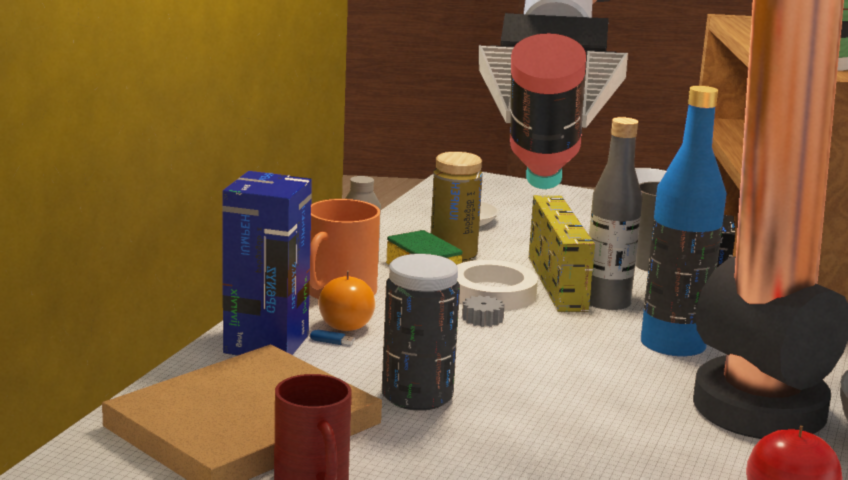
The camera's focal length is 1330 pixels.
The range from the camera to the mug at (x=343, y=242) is 1.58 meters.
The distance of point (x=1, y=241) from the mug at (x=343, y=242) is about 0.39 meters.
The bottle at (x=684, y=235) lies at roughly 1.46 meters from the camera.
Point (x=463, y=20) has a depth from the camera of 4.81 meters.
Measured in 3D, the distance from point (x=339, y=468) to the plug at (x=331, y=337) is 0.32 meters.
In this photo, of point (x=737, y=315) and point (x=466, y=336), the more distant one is point (x=466, y=336).
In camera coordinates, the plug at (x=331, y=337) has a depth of 1.49 meters.
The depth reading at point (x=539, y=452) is 1.28 meters.
